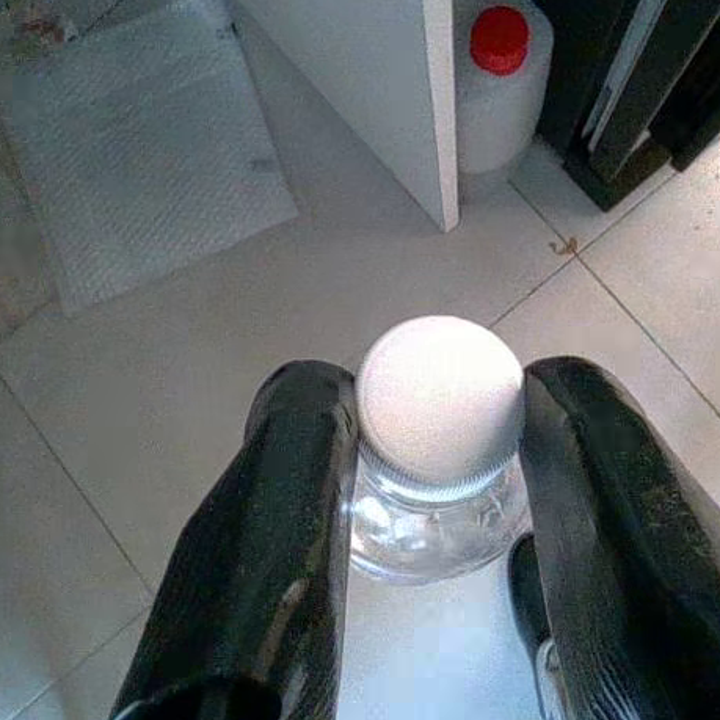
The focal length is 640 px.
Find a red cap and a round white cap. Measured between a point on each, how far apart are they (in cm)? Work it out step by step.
Red cap: at (501, 46), depth ≈ 44.5 cm
Round white cap: at (441, 391), depth ≈ 9.5 cm
Offset across the image ≈ 22.8 cm
Depth offset = 44.5 - 9.5 = 35.0 cm
Distance = √(offset across the image² + depth offset²) = √(22.8² + 35.0²) = 41.8 cm
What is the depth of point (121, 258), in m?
0.73
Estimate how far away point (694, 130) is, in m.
0.55
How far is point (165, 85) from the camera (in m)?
0.74
